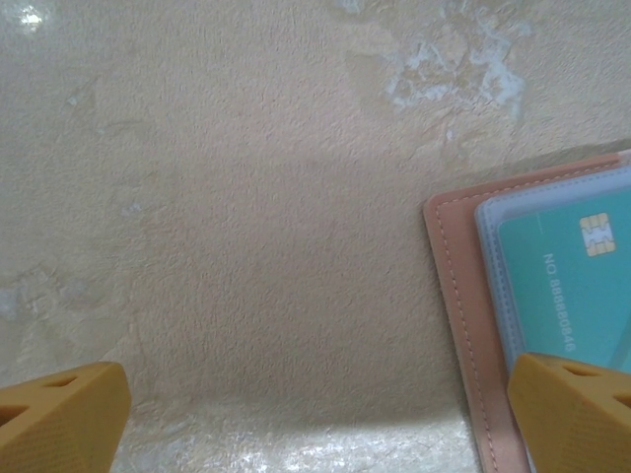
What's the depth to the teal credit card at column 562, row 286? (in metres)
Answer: 0.105 m.
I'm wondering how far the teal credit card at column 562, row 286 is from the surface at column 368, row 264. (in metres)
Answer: 0.053 m.
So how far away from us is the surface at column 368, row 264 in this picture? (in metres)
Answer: 0.113 m.
